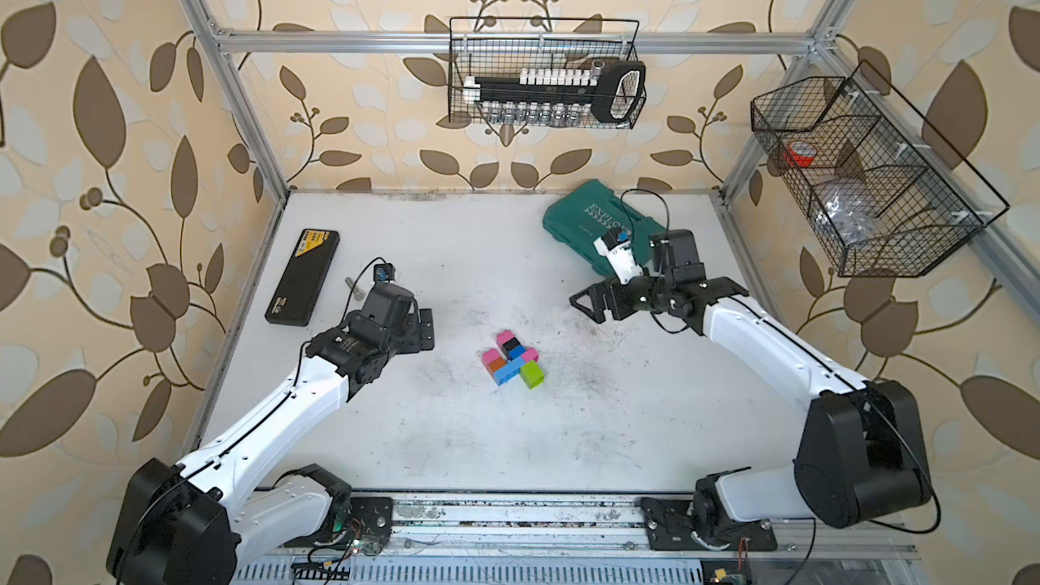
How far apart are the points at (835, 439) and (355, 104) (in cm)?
99.8
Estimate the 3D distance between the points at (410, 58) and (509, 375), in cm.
67.5
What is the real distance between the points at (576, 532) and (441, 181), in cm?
83.2
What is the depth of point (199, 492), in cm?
41.5
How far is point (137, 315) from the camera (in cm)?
74.6
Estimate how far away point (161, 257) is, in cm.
81.9
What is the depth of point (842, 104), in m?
0.84
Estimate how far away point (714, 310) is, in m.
0.59
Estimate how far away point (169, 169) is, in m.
0.84
